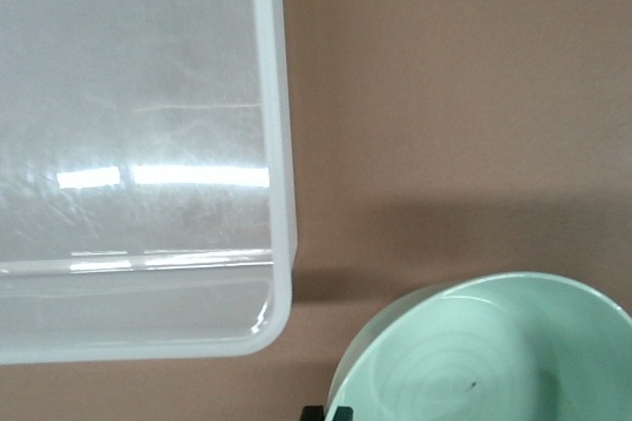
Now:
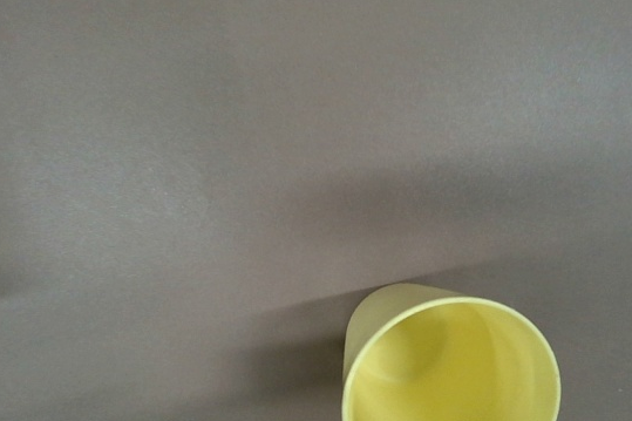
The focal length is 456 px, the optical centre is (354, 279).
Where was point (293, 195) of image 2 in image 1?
out of view
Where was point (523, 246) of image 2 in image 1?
out of view
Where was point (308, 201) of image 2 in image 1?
out of view
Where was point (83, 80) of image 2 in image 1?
[514, 108]
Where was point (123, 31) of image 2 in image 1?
[563, 67]
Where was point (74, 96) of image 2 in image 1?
[501, 122]
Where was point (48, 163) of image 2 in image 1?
[460, 180]
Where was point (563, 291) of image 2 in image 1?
out of view
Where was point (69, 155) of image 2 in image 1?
[481, 176]
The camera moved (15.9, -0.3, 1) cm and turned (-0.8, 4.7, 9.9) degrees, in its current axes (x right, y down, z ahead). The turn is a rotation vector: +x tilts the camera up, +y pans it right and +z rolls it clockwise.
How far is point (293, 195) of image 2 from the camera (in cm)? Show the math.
Same point in image 1: out of view, so can't triangulate
Depth: about 21.6 cm
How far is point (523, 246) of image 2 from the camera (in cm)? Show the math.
Same point in image 1: out of view, so can't triangulate
Depth: about 23.4 cm
